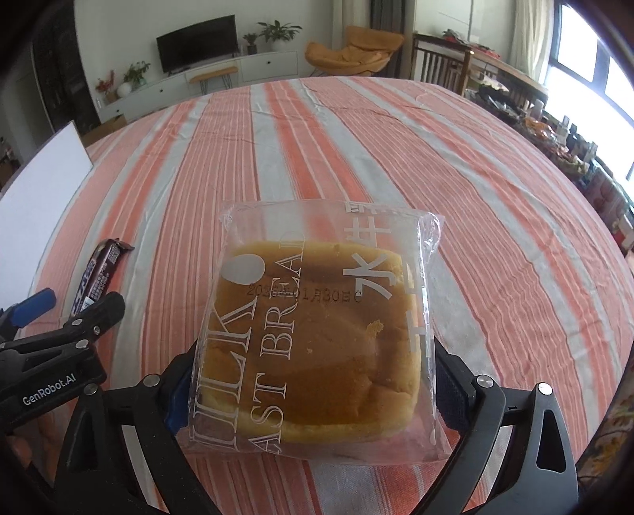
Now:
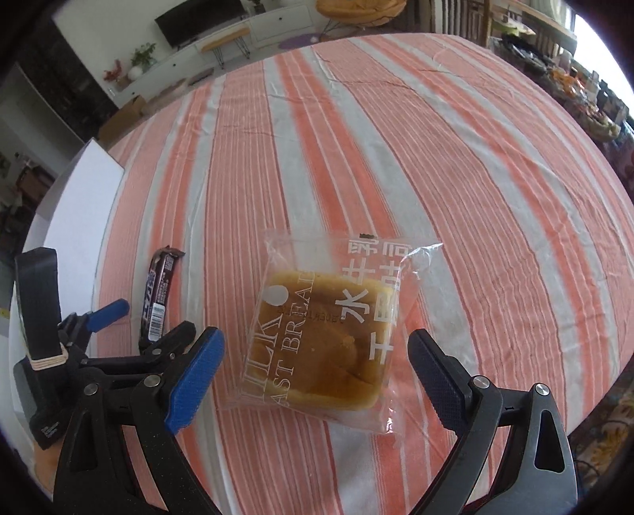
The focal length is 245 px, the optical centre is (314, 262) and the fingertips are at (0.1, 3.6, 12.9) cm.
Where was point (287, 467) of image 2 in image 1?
out of view
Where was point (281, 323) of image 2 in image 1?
[256, 311]
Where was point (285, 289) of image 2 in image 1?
[259, 259]
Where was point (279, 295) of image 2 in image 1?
[250, 268]
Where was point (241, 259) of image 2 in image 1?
[199, 259]
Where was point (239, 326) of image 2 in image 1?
[186, 344]
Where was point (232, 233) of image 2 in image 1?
[193, 229]
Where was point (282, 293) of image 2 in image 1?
[255, 266]
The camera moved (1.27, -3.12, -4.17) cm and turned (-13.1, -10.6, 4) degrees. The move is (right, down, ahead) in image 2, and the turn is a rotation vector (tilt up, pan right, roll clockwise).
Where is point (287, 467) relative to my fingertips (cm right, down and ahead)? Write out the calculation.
Same point in image 1: out of view, so can't triangulate
Depth by eye ≈ 12.6 cm
Right of the camera ≈ -1.8 cm
Down from the camera ≈ 14.2 cm
Offset = (right, down, depth) − fingertips = (-1.8, 14.2, 12.6) − (0.1, 3.6, 12.9) = (-1.9, 10.6, -0.3) cm
Is that point where the fingertips would close? no
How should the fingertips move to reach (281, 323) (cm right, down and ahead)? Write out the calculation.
Same point in image 1: (256, 311)
Lens distortion: small
Corrected for the turn = (256, 311) rotated by (13.1, 10.6, -4) degrees = (305, 256)
Shift in y = 256 − 323 = -67 px
Pixels from centre = 256 − 262 = -6 px
Depth = (focal length × move down − pixels from centre × move ahead) ÷ shift = (245 × (-3.12) − (-6) × (-4.17)) ÷ (-67) = (-764.4 − 25.02) ÷ (-67) = -789.42 ÷ (-67) = 11.8 cm
Right of the camera = (x − centre x) × depth ÷ focal length = (281 − 314) × 11.8 ÷ 245 = -1.6 cm
Down from the camera = (y − centre y) × depth ÷ focal length = (323 − 262) × 11.8 ÷ 245 = 2.9 cm
Offset = (right, down, depth) − fingertips = (-1.6, 2.9, 11.8) − (0.1, 3.6, 12.9) = (-1.7, -0.7, -1.1) cm
Is that point where the fingertips would close? yes
